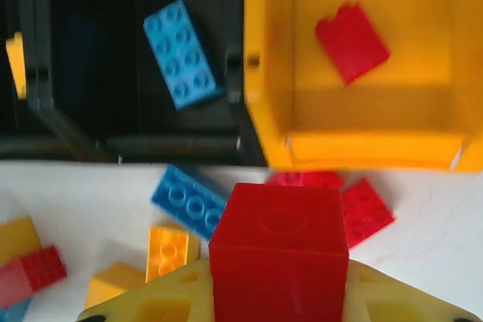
If the small red brick at (351, 42) were knocked straight sideways toward the closer of the photo's left and right edges, which edge would it head for, left or right? right
If the camera focused exactly on the red cube-like brick at (278, 246), would the small red brick at (351, 42) be blurred because it lies behind the focus or in front of the focus? behind the focus
Counting items across the picture from one side, which side, right or left, should you count from for the small red brick at (351, 42) to be counted after the red cube-like brick at (278, 246)? left
If the flat blue brick at (183, 54) got shoved toward the red cube-like brick at (278, 246), would it move to the right from the camera's view? yes
Which of the small red brick at (351, 42) or the red cube-like brick at (278, 246) has the larger y coordinate if y increases upward in the image? the small red brick
If the camera may only move in a straight line, which of the flat blue brick at (183, 54) or the red cube-like brick at (278, 246) is the longer trip to bump? the flat blue brick
